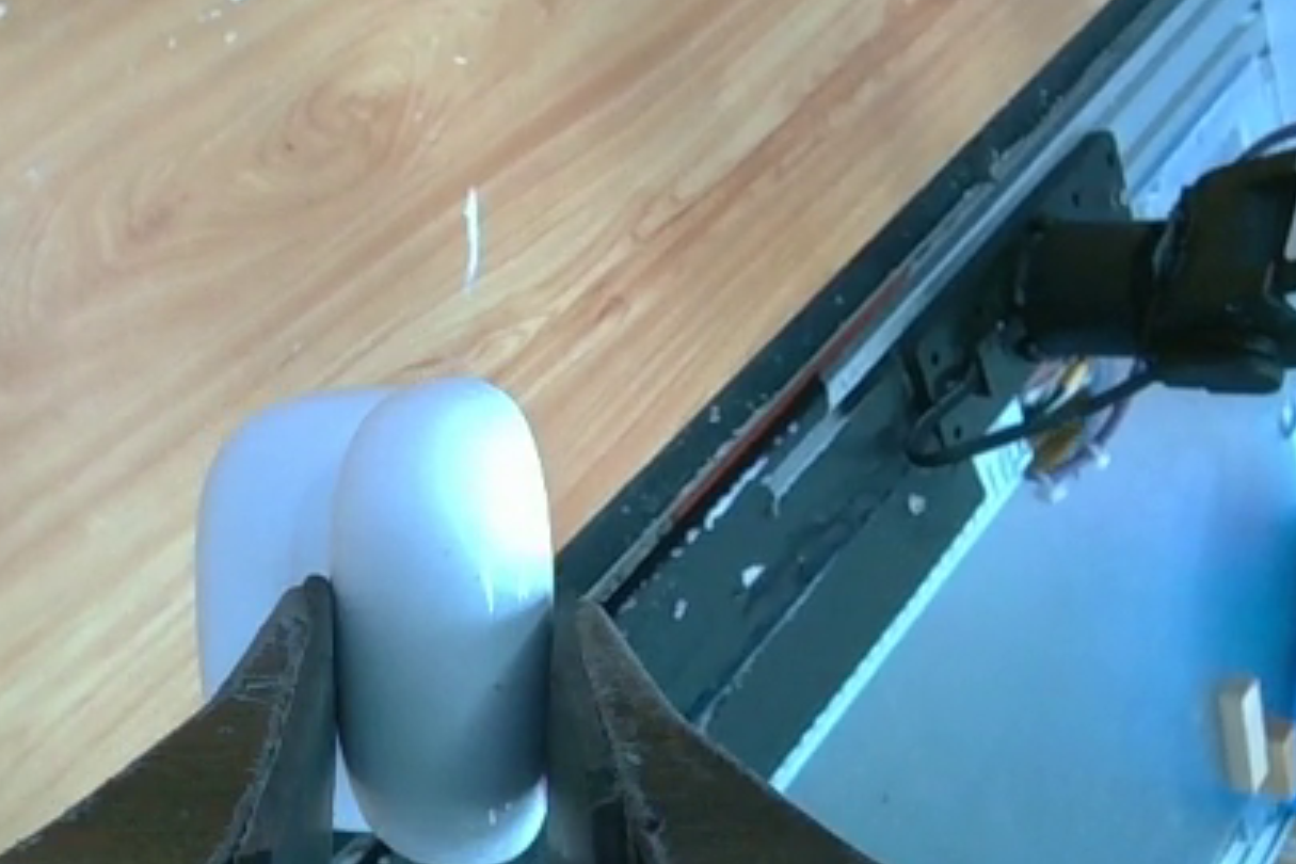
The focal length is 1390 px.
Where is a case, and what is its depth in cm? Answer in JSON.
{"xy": [452, 536], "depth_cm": 13.4}
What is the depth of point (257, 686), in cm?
11.1
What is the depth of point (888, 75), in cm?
57.8
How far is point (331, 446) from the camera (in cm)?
15.9
